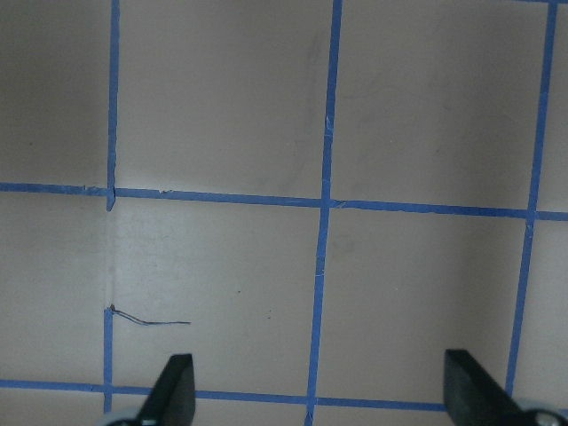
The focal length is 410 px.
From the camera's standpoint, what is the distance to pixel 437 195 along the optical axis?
474mm

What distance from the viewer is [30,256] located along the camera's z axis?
482 millimetres

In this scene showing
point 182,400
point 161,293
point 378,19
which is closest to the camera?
point 182,400

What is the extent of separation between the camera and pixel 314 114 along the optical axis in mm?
464

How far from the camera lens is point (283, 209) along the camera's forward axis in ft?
1.561

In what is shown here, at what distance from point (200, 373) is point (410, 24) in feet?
1.538

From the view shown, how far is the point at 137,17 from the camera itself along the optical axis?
453mm

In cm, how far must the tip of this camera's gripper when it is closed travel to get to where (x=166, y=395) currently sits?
6.3

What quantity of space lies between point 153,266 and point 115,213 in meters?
0.075

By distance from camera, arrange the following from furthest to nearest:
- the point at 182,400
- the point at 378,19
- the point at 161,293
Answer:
the point at 161,293
the point at 378,19
the point at 182,400

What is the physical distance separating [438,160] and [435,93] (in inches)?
2.92

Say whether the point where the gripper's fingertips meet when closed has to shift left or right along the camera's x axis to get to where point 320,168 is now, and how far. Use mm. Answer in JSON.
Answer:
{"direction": "right", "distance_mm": 28}

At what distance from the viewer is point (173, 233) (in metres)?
0.479

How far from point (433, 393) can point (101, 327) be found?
0.406m

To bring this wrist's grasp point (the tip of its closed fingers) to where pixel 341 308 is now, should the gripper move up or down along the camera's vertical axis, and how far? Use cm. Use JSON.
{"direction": "down", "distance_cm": 5.5}

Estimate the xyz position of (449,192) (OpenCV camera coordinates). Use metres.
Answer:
(0.188, -0.024, 0.473)

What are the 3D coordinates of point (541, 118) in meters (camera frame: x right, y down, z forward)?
(0.289, -0.107, 0.464)

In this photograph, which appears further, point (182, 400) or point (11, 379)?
point (11, 379)

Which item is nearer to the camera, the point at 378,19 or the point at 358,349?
the point at 378,19

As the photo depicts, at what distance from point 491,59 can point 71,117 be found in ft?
1.557

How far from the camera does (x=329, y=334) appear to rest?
1.610 ft

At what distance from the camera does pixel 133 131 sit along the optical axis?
1.531 ft

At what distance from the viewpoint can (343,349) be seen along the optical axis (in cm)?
49.3

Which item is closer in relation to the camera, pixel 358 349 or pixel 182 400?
pixel 182 400

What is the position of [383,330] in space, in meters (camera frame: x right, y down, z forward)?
(0.116, 0.140, 0.490)

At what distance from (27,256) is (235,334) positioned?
0.852 feet

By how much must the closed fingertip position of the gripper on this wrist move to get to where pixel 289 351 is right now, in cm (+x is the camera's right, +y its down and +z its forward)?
(-0.7, 10.7, 33.3)
